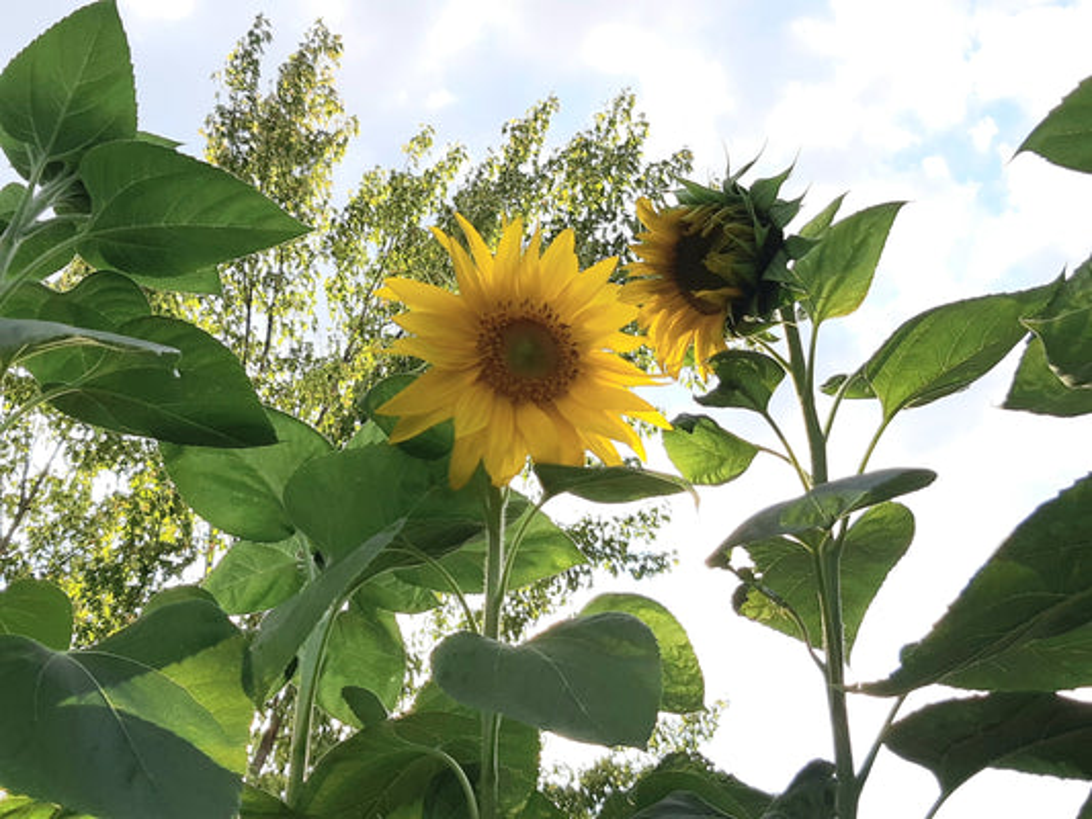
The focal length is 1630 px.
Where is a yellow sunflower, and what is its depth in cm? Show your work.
Position in the image: (519, 357)
Endpoints: (388, 279), (642, 447)
Span in pixels = √((642 - 388)² + (447 - 279)²) = 305 px
Physical span ≈ 20.5 cm
Distance = focal length × physical span / span in pixels = 1630 × 20.5 / 305 = 109.6 cm
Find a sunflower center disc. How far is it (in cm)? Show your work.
Position in the image: (527, 355)
Endpoints: (480, 336), (574, 375)
Span in pixels = √((574 - 480)² + (375 - 336)²) = 102 px
Physical span ≈ 6.9 cm
Distance = focal length × physical span / span in pixels = 1630 × 6.9 / 102 = 110.3 cm
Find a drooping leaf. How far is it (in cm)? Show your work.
Position in the image: (169, 392)
Endpoints: (33, 373), (261, 406)
Span in pixels = √((261 - 33)² + (406 - 373)²) = 230 px
Physical span ≈ 15.3 cm
Distance = focal length × physical span / span in pixels = 1630 × 15.3 / 230 = 108.4 cm
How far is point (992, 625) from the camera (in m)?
0.908
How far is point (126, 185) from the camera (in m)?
1.111
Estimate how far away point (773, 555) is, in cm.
110.6
